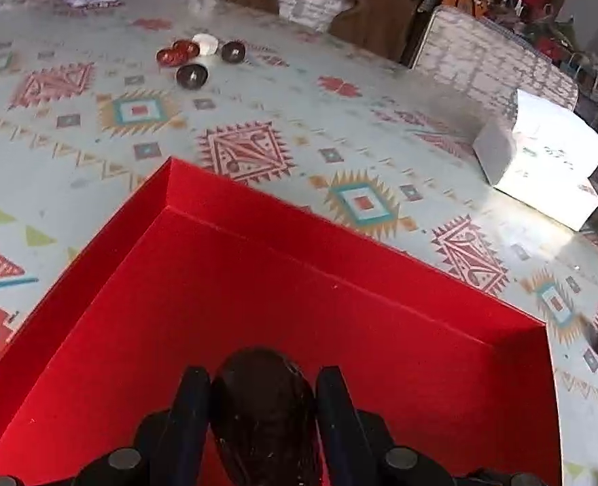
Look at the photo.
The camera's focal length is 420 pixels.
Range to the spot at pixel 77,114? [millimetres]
274 millimetres
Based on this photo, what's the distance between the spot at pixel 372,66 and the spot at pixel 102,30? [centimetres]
37.0 centimetres
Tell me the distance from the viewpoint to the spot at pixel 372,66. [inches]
22.3 inches
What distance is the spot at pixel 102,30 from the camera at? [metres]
0.408 metres
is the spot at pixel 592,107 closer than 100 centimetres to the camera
no
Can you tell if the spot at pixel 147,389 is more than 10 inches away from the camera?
no
